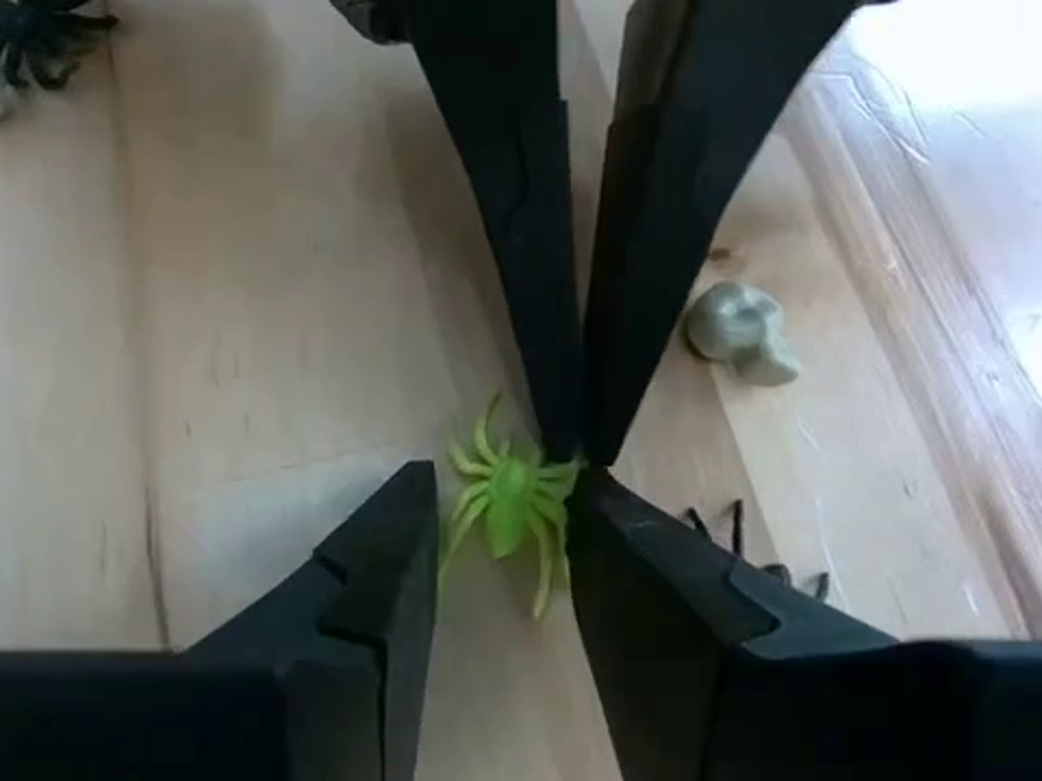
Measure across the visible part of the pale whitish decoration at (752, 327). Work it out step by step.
Real size ≈ 1.2 cm
Endpoints: (730, 365), (771, 298)
Size in the image = sqrt((771 - 730)^2 + (365 - 298)^2) = 79 px
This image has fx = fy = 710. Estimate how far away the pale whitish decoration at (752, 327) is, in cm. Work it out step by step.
Depth = focal length * real size / size in the image = 710 * 1.2 / 79 = 10.8 cm
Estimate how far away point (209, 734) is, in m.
0.035
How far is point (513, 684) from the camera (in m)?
0.103
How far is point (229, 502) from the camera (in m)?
0.107
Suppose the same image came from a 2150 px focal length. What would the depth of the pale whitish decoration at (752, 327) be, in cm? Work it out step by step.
Depth = focal length * real size / size in the image = 2150 * 1.2 / 79 = 32.7 cm
